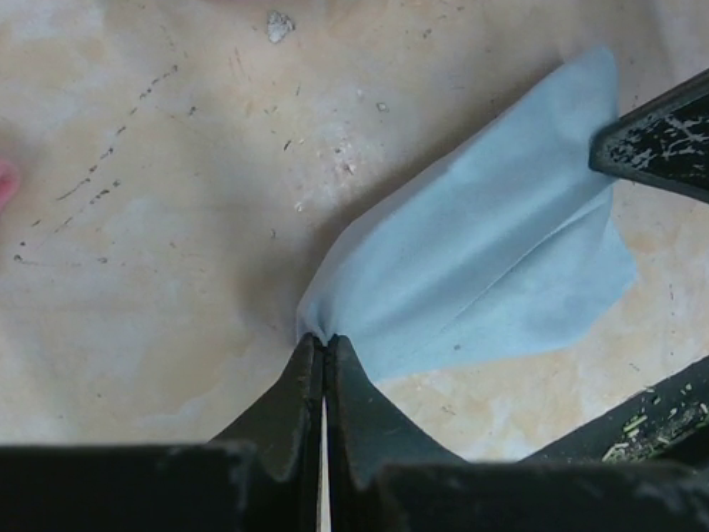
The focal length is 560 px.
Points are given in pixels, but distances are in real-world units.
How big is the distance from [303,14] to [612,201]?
0.13m

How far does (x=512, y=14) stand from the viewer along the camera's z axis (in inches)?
7.45

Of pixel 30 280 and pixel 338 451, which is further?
pixel 30 280

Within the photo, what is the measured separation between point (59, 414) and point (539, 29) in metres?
0.19

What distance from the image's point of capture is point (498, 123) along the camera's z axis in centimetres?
17.5

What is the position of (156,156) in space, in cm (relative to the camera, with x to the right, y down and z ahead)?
(-5.5, -3.1, 15.2)

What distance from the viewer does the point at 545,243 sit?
0.18m

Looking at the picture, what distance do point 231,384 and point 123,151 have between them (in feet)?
0.24

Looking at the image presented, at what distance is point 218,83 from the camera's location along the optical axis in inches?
6.20

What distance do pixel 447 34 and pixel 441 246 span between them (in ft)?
0.23

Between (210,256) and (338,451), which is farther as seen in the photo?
(210,256)

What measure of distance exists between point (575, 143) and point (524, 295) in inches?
2.03

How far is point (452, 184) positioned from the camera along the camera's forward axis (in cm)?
16.9

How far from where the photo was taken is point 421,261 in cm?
16.5

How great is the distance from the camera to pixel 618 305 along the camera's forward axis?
0.698 ft

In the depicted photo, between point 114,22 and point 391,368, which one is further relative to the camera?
point 391,368

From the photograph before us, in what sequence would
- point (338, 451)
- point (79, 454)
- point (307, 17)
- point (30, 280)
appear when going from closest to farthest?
point (79, 454), point (338, 451), point (30, 280), point (307, 17)

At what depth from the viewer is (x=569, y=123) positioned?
0.596 feet

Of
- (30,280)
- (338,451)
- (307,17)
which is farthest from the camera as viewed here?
(307,17)

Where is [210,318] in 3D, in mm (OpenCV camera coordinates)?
(-42, 15, 160)

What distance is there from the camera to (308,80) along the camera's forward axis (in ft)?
0.55

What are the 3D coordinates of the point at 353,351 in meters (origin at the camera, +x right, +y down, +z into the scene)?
(0.000, 0.020, 0.133)

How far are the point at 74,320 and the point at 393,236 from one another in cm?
9.1
